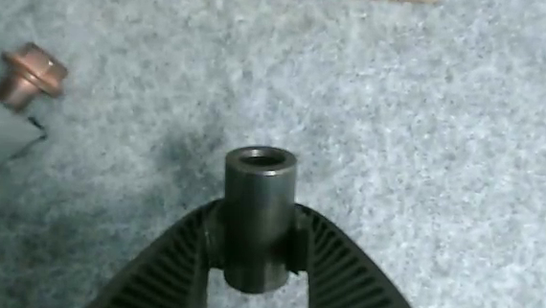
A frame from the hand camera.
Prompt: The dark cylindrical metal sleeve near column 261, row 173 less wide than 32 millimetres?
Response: Yes.

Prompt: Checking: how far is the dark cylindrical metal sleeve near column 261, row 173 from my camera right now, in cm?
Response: ~10.5 centimetres.

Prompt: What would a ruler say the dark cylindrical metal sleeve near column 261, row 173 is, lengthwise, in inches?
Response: ~1.5 inches.

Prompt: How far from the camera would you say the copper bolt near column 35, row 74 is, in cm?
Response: ~13.5 centimetres.

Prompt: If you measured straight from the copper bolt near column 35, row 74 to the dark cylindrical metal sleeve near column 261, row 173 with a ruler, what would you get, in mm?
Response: ~82 millimetres.

